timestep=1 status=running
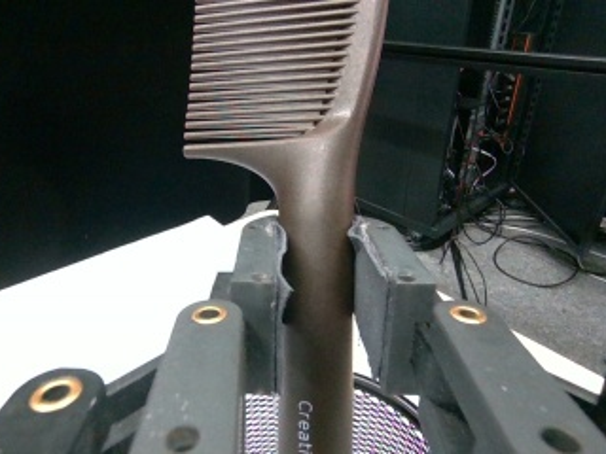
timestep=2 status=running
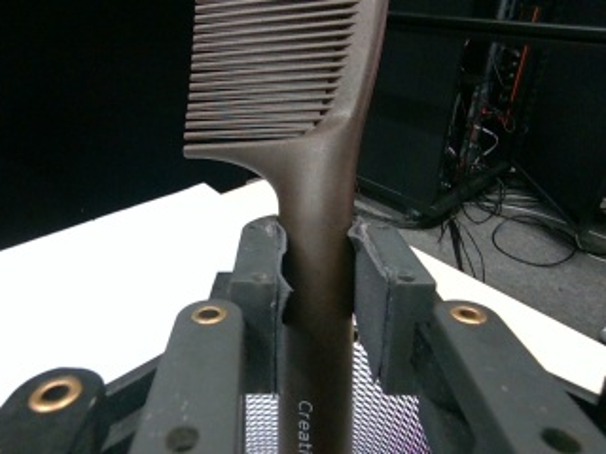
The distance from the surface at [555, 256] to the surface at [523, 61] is 74cm.
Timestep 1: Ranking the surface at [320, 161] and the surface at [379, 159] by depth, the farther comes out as the surface at [379, 159].
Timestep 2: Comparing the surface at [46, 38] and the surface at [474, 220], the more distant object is the surface at [474, 220].
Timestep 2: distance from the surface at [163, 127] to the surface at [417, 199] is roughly 122cm
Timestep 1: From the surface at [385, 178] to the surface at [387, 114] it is 24cm.
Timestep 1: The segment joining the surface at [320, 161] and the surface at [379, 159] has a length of 153cm.
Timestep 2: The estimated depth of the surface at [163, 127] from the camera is 47cm.
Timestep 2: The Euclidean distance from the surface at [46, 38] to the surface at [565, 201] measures 155cm.
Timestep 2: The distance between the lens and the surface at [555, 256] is 140cm.
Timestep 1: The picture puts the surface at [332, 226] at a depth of 8cm.
